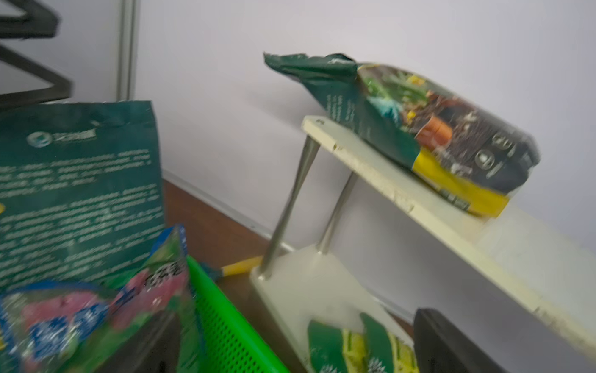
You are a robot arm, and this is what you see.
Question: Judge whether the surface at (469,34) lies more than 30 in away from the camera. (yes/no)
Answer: No

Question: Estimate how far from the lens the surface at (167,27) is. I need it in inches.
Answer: It's 23.8 in away.

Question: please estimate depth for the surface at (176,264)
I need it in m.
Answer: The depth is 0.337 m.

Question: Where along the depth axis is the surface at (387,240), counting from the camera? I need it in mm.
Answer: Depth: 622 mm.

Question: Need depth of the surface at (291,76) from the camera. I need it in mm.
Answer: That's 379 mm.

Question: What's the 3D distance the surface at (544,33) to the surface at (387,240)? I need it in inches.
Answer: Approximately 16.1 in.

